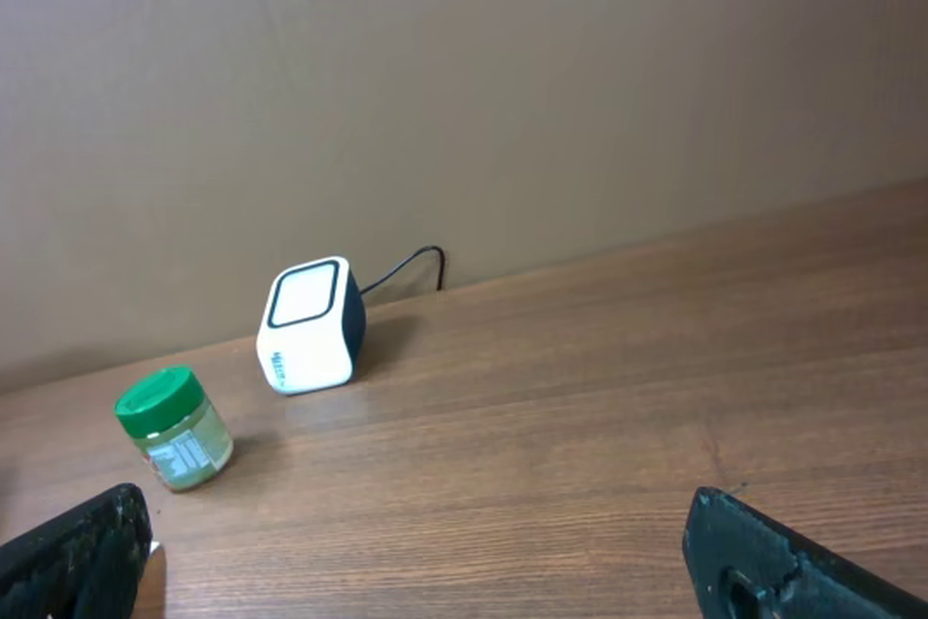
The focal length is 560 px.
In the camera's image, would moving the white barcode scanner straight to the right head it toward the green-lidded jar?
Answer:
no
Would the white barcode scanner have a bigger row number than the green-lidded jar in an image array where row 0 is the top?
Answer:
no
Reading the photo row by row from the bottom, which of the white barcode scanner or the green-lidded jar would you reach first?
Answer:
the green-lidded jar
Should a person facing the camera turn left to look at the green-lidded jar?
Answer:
no
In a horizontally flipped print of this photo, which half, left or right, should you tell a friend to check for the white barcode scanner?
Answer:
right
